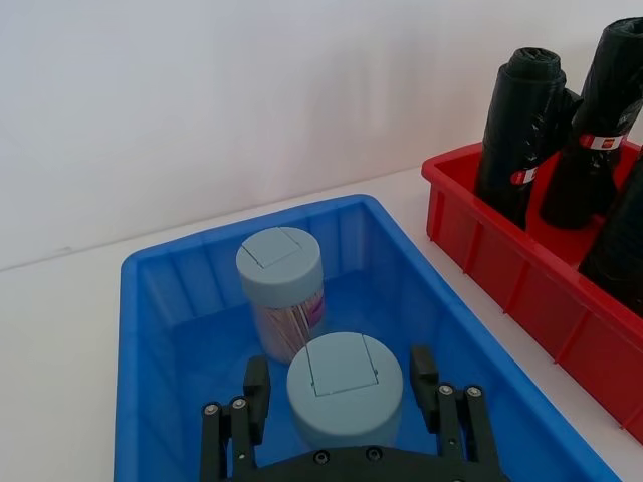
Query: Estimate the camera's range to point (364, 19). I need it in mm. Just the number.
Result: 342
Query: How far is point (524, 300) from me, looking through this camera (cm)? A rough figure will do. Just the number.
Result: 27
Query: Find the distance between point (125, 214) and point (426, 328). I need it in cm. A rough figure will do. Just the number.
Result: 29
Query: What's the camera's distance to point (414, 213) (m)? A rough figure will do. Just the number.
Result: 0.39
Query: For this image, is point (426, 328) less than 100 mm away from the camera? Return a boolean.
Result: False
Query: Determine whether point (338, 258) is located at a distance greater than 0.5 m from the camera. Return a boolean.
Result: False
